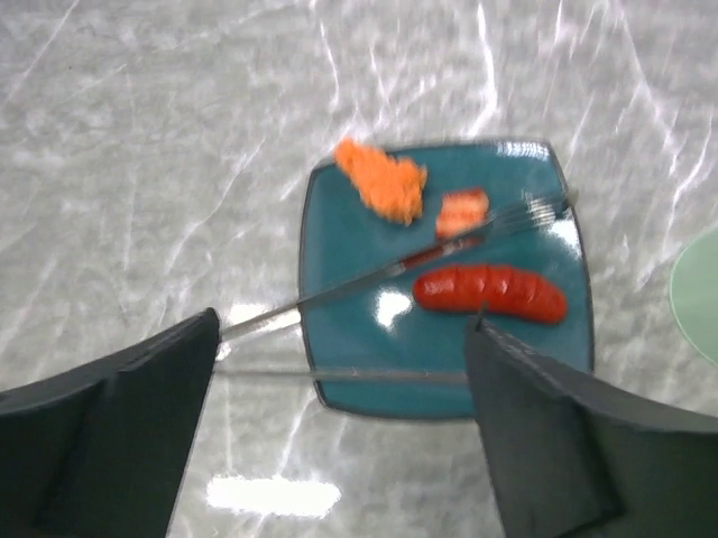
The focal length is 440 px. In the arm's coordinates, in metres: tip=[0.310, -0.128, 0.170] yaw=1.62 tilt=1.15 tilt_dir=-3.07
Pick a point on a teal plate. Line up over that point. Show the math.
Teal plate: at (375, 327)
Going straight down, the gripper lands at: (361, 356)
Error right in the image ≈ 0.009 m
Error up in the image ≈ 0.019 m
Image right, in the arm's axes = (cos(yaw), sin(yaw)) = (cos(1.62), sin(1.62)) = (-0.049, 0.999)
Image up, in the arm's axes = (-sin(yaw), cos(yaw)) = (-0.999, -0.049)
Move = error right * image right + error up * image up = 0.009 * (-0.049, 0.999) + 0.019 * (-0.999, -0.049) = (-0.019, 0.008) m
New position = tip + move = (0.310, -0.128) + (-0.019, 0.008) = (0.291, -0.120) m
Length of the move = sqrt((-0.019)^2 + 0.008^2) = 0.021 m
Lined up before moving (within 0.02 m)? 0.021 >= 0.02, so no
